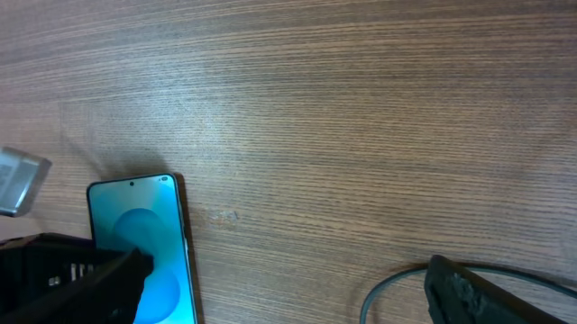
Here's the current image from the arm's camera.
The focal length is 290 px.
Advance the TCP 2.9 inches along its approach direction: would it remain short of the phone? Yes
Which way to the phone from the tool tip, left or right? left
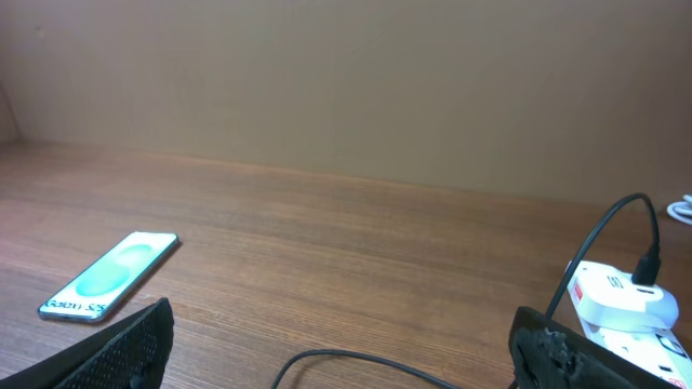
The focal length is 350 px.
Advance the TCP 14 inches along its approach direction: would it remain short of the phone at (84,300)? No
Which way to the phone from the tool tip, left or right? left
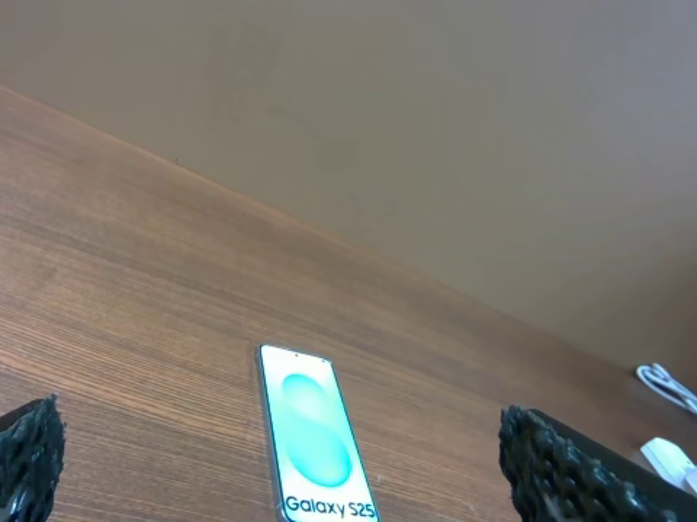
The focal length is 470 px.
Advance the TCP 2.4 inches along its approach direction: would it remain short of the phone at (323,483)? Yes
Which way to the phone from the tool tip, left or right? right
